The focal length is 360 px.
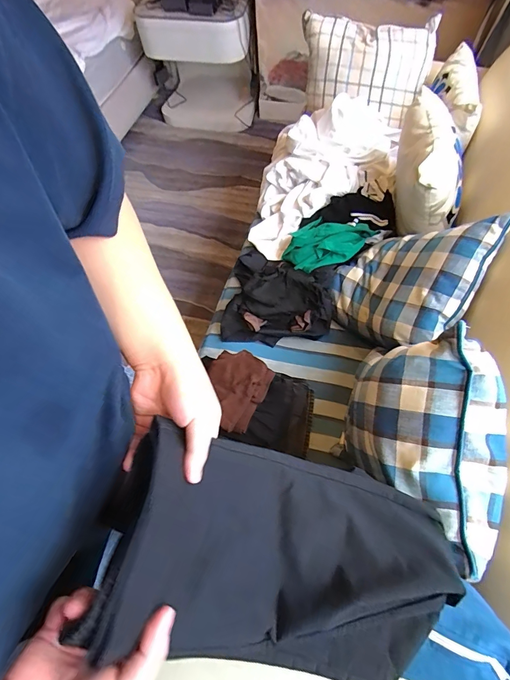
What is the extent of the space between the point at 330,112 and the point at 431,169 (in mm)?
516

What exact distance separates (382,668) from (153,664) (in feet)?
0.881

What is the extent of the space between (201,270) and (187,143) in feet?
3.174

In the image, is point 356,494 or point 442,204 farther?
point 442,204

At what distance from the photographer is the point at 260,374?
0.830 metres

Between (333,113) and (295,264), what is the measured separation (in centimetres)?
52.9

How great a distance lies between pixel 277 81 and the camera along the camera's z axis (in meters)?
2.106

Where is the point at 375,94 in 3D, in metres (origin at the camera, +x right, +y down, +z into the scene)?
(0.409, -0.821, 1.207)

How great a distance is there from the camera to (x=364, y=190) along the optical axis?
45.47 inches

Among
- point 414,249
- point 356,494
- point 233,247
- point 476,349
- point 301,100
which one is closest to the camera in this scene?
point 356,494

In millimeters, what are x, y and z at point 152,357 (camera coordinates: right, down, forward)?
(-97, 17, 355)

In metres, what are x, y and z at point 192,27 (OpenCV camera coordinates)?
(-0.295, -1.502, 1.787)

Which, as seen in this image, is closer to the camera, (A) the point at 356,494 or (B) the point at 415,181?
(A) the point at 356,494

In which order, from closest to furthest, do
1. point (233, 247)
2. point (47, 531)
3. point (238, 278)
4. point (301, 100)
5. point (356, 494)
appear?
1. point (47, 531)
2. point (356, 494)
3. point (238, 278)
4. point (233, 247)
5. point (301, 100)

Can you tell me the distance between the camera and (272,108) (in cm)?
213.8

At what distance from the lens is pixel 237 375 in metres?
0.836

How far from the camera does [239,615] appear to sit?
1.094 feet

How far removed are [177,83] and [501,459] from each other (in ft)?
8.945

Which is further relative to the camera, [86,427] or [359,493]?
[359,493]

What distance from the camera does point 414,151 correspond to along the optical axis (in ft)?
3.059

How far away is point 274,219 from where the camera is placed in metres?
1.225

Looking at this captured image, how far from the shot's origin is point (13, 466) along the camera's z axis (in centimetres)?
26.0

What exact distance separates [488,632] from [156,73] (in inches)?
110.39
